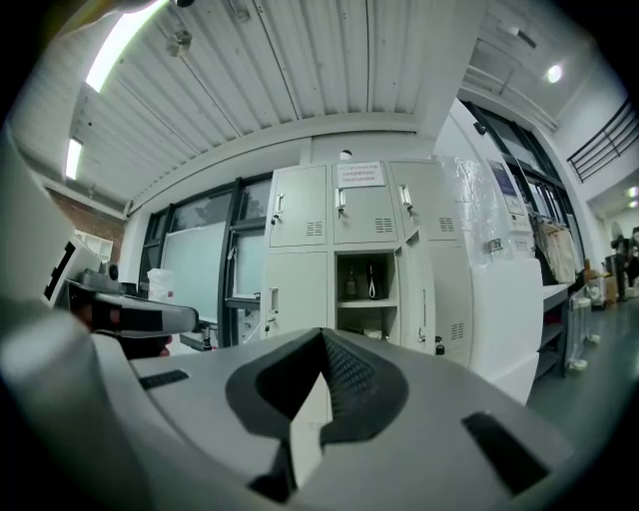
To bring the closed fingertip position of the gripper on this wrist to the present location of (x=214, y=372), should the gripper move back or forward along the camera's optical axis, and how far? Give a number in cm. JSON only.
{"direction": "back", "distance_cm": 6.6}

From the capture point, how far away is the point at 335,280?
0.594 m

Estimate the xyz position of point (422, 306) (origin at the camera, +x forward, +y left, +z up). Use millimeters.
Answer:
(332, -254, -128)

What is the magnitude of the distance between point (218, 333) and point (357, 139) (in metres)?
2.522

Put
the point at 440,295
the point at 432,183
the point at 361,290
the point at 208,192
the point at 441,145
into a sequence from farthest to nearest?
the point at 208,192 > the point at 441,145 > the point at 361,290 > the point at 432,183 > the point at 440,295

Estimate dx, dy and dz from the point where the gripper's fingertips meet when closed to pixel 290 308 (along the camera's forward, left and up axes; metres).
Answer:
(0.482, 0.125, -0.161)

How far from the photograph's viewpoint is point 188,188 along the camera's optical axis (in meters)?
1.780

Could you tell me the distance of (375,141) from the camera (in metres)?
1.224

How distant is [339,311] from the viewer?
3.032ft

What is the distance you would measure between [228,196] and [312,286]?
2013 millimetres

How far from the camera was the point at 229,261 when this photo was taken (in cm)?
152.0

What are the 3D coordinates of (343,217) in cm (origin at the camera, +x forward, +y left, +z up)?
(62.7, -9.1, 16.8)

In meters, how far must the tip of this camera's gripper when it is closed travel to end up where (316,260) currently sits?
0.505

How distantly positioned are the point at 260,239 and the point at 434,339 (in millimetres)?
1643

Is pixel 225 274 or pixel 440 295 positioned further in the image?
pixel 225 274

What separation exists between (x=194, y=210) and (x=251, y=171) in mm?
1239

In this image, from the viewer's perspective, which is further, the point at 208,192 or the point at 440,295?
the point at 208,192

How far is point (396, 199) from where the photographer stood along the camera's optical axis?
604 mm

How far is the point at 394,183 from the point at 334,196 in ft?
0.943

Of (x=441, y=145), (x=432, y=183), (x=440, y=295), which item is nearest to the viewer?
(x=440, y=295)

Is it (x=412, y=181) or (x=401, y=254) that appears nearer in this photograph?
(x=401, y=254)

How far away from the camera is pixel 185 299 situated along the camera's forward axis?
5.356 ft

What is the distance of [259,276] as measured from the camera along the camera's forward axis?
4.890ft

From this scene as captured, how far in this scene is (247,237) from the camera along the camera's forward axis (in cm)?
160.9

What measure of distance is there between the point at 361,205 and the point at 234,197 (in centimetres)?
172.3

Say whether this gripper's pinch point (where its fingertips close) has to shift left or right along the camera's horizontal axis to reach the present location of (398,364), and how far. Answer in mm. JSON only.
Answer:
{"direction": "right", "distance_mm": 40}

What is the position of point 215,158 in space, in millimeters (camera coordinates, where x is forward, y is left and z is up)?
(1479, 1362, 1249)
